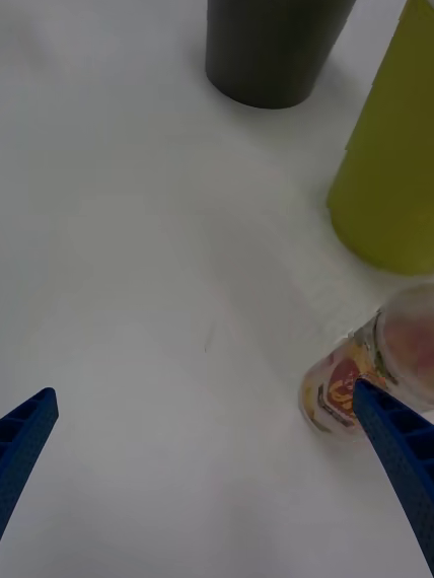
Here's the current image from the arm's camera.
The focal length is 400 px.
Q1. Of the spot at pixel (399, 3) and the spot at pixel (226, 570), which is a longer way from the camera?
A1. the spot at pixel (399, 3)

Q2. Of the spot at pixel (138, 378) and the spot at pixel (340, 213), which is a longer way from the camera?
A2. the spot at pixel (340, 213)

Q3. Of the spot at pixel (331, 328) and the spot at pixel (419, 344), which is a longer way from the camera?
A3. the spot at pixel (331, 328)

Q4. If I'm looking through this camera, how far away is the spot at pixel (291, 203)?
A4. ~45.2cm

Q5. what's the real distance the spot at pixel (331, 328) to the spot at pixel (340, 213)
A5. ~12.6cm

